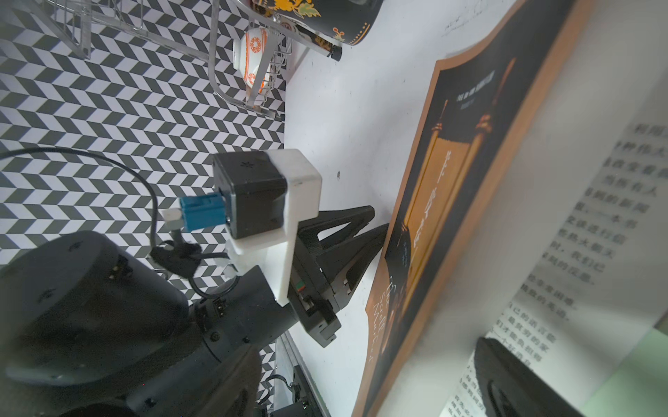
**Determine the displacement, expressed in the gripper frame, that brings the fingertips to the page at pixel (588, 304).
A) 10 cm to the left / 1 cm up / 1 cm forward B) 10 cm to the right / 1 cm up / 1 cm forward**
B

